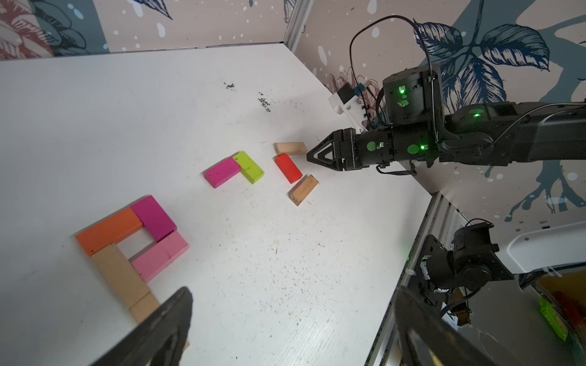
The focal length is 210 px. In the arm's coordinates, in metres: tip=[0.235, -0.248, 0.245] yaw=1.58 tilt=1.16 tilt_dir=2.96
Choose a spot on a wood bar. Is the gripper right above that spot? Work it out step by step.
Wood bar: at (119, 273)
Spot straight below the gripper: (221, 328)
Gap right in the picture: about -0.129 m
Gap up in the picture: about 0.047 m
Picture right, in the arm's axes = (cos(yaw), sin(yaw)) = (cos(1.58), sin(1.58)) = (-0.009, 1.000)
Picture up, in the arm's axes = (-sin(yaw), cos(yaw)) = (-1.000, -0.009)
Move = gap right * picture right + gap up * picture up = -0.129 * (-0.009, 1.000) + 0.047 * (-1.000, -0.009) = (-0.046, -0.129) m
New position = tip + move = (0.235, -0.248) + (-0.046, -0.129) = (0.189, -0.377) m
Distance to move = sqrt((-0.046)^2 + (-0.129)^2) = 0.137 m
Lined up (within 0.02 m)? 0.137 >= 0.02, so no
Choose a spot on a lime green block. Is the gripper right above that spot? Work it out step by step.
Lime green block: at (249, 166)
Spot straight below the gripper: (221, 328)
Gap right in the picture: about 0.001 m
Gap up in the picture: about 0.239 m
Picture right, in the arm's axes = (cos(yaw), sin(yaw)) = (cos(1.58), sin(1.58)) = (-0.009, 1.000)
Picture up, in the arm's axes = (-sin(yaw), cos(yaw)) = (-1.000, -0.009)
Move = gap right * picture right + gap up * picture up = 0.001 * (-0.009, 1.000) + 0.239 * (-1.000, -0.009) = (-0.239, -0.001) m
New position = tip + move = (0.235, -0.248) + (-0.239, -0.001) = (-0.004, -0.249) m
Distance to move = sqrt((-0.239)^2 + (-0.001)^2) = 0.239 m
Lined up (within 0.02 m)? 0.239 >= 0.02, so no
